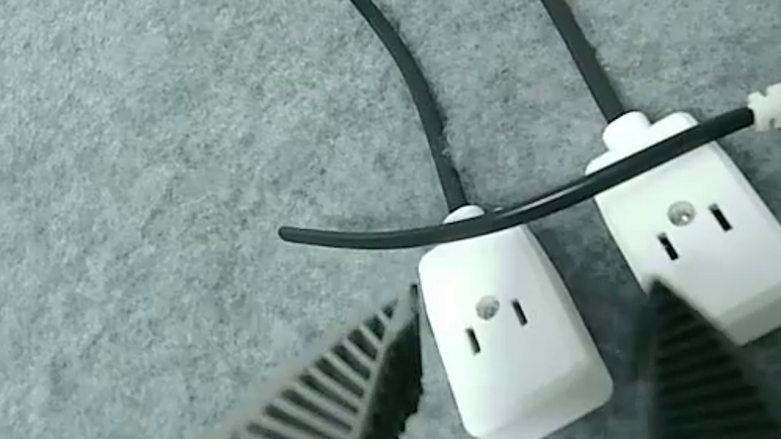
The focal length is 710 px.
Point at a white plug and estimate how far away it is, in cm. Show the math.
Location: (526, 372)
Opposite edges: (457, 241), (553, 432)
Span in pixels = √((553 − 457)² + (432 − 241)²) = 214 px
Actual span ≈ 4.8 cm
Distance from the camera = focal length × actual span ÷ span in pixels = 710 × 4.8 ÷ 214 = 15.9 cm
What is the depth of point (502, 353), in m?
0.150
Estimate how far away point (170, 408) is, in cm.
21.0
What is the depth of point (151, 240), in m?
0.238
